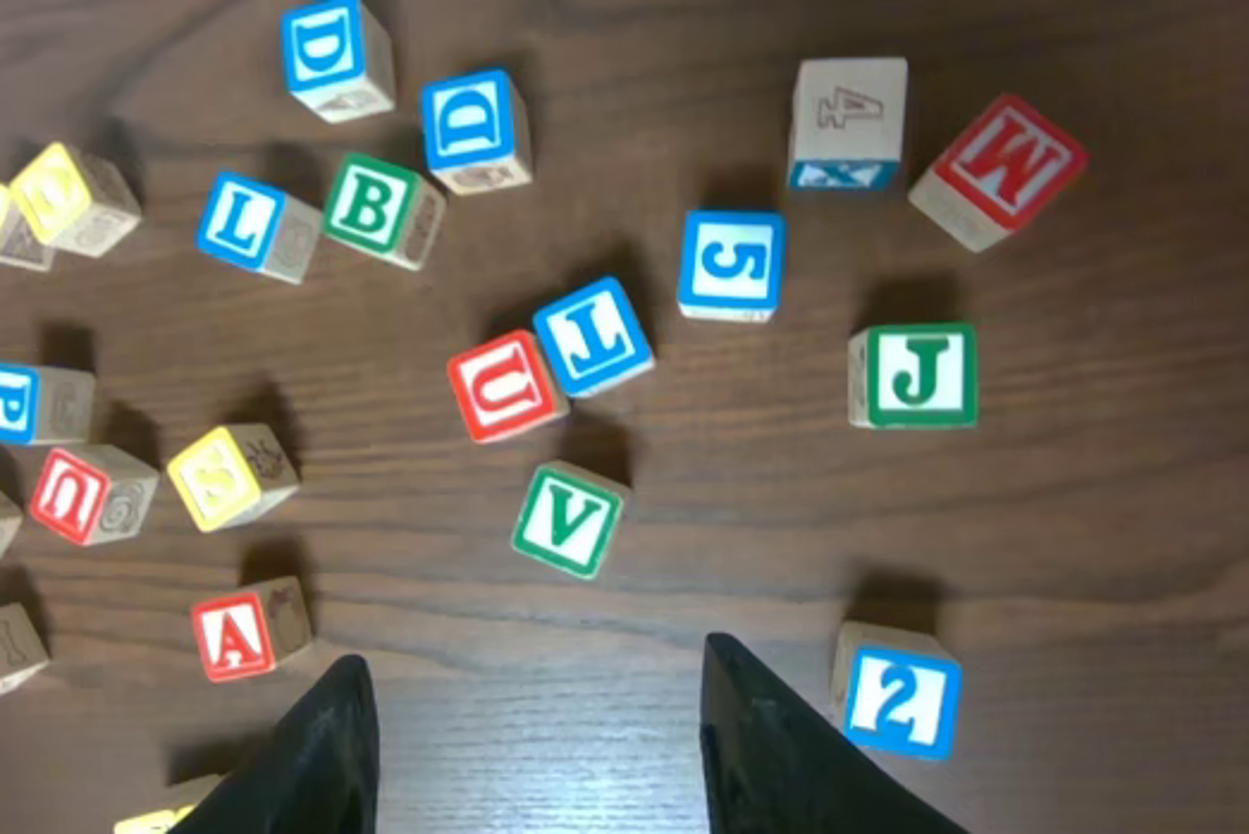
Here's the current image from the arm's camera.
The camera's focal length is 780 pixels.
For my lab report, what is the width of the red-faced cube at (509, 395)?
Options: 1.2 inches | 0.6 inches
1.2 inches
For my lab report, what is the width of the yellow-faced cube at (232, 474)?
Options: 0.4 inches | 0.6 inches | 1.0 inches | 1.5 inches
1.5 inches
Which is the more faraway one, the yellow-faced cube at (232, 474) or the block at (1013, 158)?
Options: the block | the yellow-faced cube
the yellow-faced cube
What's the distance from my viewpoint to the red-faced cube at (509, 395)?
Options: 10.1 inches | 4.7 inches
10.1 inches
